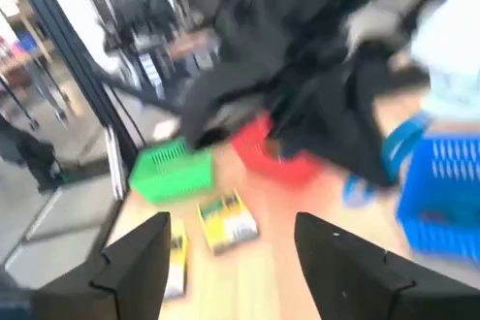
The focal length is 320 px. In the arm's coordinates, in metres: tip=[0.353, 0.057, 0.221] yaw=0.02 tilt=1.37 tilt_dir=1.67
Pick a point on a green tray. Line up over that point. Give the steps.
Green tray: pixel (173, 173)
Going straight down, the gripper lands: below the image
Error right in the image ≈ -0.148 m
Error up in the image ≈ 0.372 m
Image right, in the arm's axes = (cos(yaw), sin(yaw)) = (cos(0.02), sin(0.02)) = (1.000, 0.020)
Image up, in the arm's axes = (-sin(yaw), cos(yaw)) = (-0.020, 1.000)
Move = error right × image right + error up × image up = -0.148 × (1.000, 0.020) + 0.372 × (-0.020, 1.000) = (-0.155, 0.369) m
New position = tip + move = (0.353, 0.057) + (-0.155, 0.369) = (0.198, 0.426) m
Length of the move = √((-0.155)² + 0.369²) = 0.400 m
Lined up already (within 0.02 m)? 0.400 ≥ 0.02, so no
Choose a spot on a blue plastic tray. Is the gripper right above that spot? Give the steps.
Blue plastic tray: pixel (459, 200)
Going straight down, the gripper lands: below the image
Error right in the image ≈ 0.204 m
Error up in the image ≈ 0.203 m
Image right, in the arm's axes = (cos(yaw), sin(yaw)) = (cos(0.02), sin(0.02)) = (1.000, 0.020)
Image up, in the arm's axes = (-sin(yaw), cos(yaw)) = (-0.020, 1.000)
Move = error right × image right + error up × image up = 0.204 × (1.000, 0.020) + 0.203 × (-0.020, 1.000) = (0.200, 0.207) m
New position = tip + move = (0.353, 0.057) + (0.200, 0.207) = (0.553, 0.264) m
Length of the move = √(0.200² + 0.207²) = 0.288 m
Lined up (within 0.02 m)? 0.288 ≥ 0.02, so no
